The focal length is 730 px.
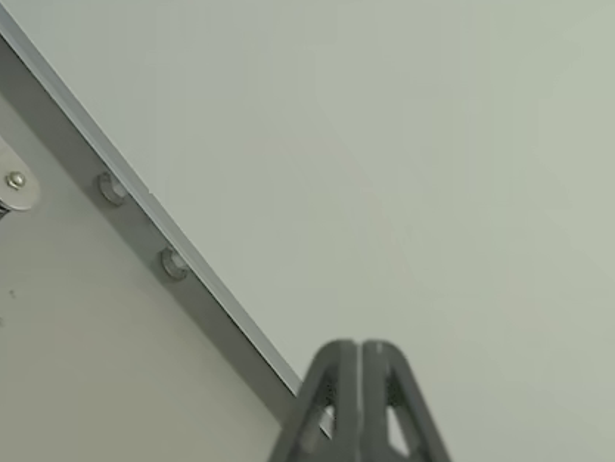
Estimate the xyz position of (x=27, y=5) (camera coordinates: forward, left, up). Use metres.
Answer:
(0.637, 0.234, 0.188)

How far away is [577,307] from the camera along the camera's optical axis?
65.6cm

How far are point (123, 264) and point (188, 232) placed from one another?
0.090 metres

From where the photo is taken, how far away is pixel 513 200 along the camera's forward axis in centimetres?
61.9

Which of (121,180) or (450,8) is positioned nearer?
(450,8)

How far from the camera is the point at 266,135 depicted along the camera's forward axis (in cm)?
64.5

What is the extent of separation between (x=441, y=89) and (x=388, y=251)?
16.0 centimetres

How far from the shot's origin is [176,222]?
713mm

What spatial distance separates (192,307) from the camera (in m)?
0.815

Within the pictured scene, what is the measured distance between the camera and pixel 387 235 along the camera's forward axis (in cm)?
66.6

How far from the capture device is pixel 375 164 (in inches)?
24.99

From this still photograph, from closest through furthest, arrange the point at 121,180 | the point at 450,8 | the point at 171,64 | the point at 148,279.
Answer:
the point at 450,8
the point at 171,64
the point at 121,180
the point at 148,279

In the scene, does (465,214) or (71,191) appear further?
(71,191)

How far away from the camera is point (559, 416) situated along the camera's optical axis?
0.725 m

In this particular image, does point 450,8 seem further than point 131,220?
No

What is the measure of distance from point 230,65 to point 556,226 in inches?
12.18

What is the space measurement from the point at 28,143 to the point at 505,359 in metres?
0.511

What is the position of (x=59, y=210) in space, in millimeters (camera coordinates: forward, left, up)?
(715, 239, 19)

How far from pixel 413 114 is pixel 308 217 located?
0.140 m

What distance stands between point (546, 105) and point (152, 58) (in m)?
0.327

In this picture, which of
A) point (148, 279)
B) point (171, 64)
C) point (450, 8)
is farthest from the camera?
point (148, 279)

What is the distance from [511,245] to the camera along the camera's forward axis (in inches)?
25.26

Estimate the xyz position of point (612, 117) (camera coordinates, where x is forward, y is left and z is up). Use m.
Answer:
(0.566, -0.239, 0.089)
